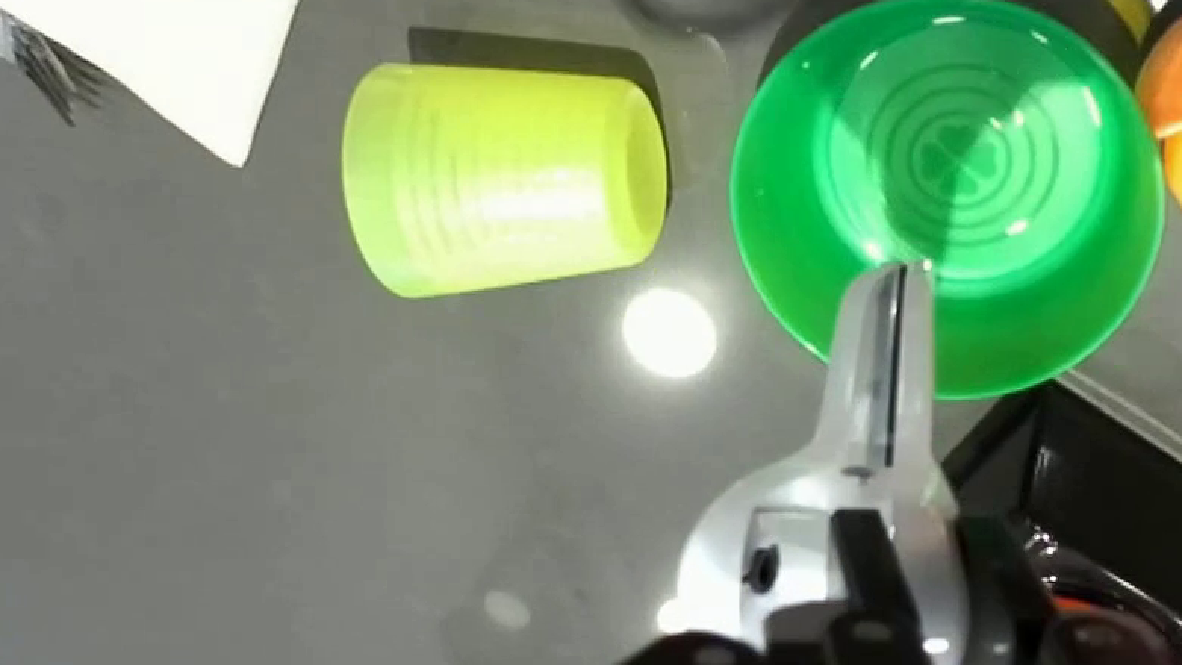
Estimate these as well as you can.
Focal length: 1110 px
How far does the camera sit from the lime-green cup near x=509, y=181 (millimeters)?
331 mm

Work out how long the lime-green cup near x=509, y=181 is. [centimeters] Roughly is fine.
10 cm

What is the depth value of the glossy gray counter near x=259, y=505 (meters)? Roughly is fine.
0.58 m

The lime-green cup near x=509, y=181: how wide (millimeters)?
65 mm

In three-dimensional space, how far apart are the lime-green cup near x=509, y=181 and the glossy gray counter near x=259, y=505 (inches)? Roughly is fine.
13 in

